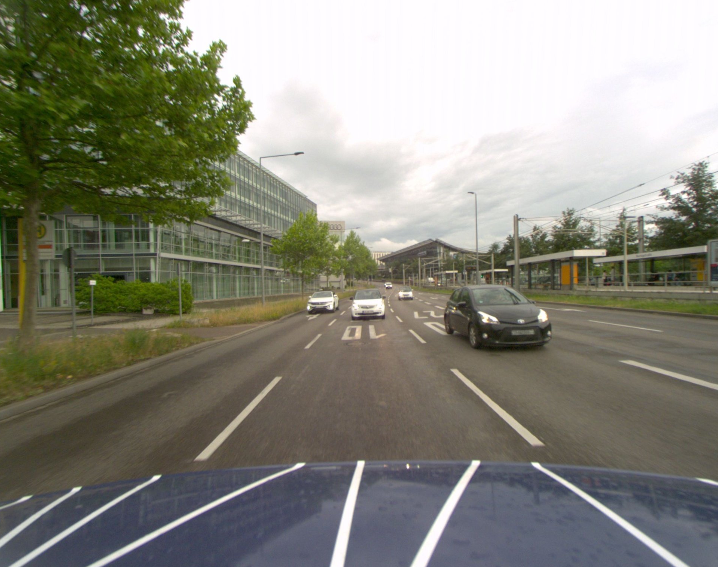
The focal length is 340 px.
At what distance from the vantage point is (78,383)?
20.3 feet

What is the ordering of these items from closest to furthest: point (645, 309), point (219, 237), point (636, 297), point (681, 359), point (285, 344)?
point (681, 359) → point (285, 344) → point (645, 309) → point (636, 297) → point (219, 237)

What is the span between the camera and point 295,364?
25.5ft

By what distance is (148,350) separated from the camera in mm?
8528

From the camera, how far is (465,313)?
8565 millimetres

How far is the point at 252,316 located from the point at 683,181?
166 ft

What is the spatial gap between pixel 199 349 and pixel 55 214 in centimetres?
504

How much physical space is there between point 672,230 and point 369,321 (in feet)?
137

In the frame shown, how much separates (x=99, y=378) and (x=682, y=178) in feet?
185

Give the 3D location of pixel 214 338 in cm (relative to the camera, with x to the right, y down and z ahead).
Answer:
(-538, 207, 1267)

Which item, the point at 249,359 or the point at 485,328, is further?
the point at 249,359

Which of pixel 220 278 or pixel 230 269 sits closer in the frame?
pixel 220 278

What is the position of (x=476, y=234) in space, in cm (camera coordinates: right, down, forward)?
(1285, -530, 3730)

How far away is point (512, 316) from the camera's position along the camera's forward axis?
762 centimetres

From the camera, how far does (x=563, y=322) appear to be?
12786mm

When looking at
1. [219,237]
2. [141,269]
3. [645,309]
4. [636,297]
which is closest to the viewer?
[645,309]

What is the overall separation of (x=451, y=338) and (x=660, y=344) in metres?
5.02

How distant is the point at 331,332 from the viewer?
1318 cm

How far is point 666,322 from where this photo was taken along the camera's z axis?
455 inches

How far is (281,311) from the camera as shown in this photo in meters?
21.8

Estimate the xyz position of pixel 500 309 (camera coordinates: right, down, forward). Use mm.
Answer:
(3471, 631, 8337)

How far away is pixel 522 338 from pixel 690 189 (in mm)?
48006
